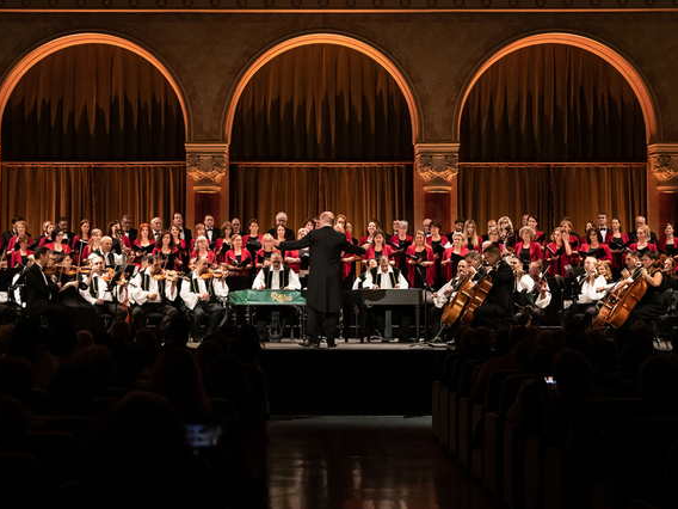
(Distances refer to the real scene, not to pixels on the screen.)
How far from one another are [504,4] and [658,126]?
3.03 metres

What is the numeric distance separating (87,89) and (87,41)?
146 cm

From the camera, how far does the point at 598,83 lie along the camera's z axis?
15.7m

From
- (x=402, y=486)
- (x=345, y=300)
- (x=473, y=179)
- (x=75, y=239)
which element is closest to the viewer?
(x=402, y=486)

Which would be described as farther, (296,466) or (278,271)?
(278,271)

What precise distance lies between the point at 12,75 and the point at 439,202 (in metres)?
6.87

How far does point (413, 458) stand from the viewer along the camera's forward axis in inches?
239

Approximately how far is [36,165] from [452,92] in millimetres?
7033

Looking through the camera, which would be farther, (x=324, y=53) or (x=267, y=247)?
(x=324, y=53)

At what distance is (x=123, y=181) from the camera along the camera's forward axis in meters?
15.6

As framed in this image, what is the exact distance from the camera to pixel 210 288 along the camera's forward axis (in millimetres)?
11275

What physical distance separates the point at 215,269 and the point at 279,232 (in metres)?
1.09

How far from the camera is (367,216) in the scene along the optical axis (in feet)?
51.9

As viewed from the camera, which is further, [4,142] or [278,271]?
[4,142]

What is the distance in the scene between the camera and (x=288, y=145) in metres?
15.8

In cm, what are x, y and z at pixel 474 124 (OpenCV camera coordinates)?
(233, -223, 1588)

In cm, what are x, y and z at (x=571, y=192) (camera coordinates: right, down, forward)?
(396, -105, 1585)

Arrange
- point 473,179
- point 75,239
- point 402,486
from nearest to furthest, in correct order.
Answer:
point 402,486, point 75,239, point 473,179

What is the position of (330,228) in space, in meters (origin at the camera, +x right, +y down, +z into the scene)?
(-0.09, -0.26, 9.43)

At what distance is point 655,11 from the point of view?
47.0 ft

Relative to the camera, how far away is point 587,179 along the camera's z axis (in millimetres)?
15819

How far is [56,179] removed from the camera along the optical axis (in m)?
15.4

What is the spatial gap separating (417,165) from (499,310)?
5155 millimetres
